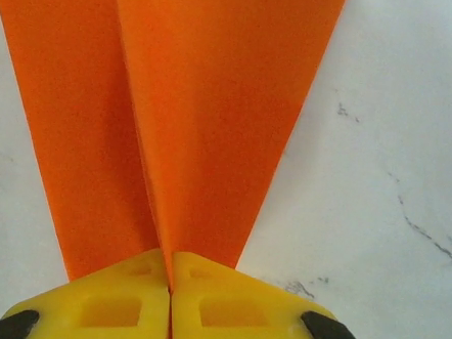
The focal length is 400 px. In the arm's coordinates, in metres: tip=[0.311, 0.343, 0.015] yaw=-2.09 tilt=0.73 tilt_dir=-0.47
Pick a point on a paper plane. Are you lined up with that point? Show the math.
Paper plane: at (199, 52)
Where the gripper would land if lowered straight down: (172, 271)
Gap right in the picture ≈ 0.007 m
Gap up in the picture ≈ 0.055 m
Picture right, in the arm's axes = (cos(yaw), sin(yaw)) = (cos(-2.09), sin(-2.09)) = (-0.496, -0.868)
Picture up, in the arm's axes = (-sin(yaw), cos(yaw)) = (0.868, -0.496)
Move = gap right · picture right + gap up · picture up = 0.007 · (-0.496, -0.868) + 0.055 · (0.868, -0.496) = (0.044, -0.033) m
Target = tip + move = (0.311, 0.343) + (0.044, -0.033) = (0.355, 0.310) m
Length of the move = √(0.044² + (-0.033)²) = 0.055 m
Lined up (within 0.02 m)? 0.055 ≥ 0.02, so no
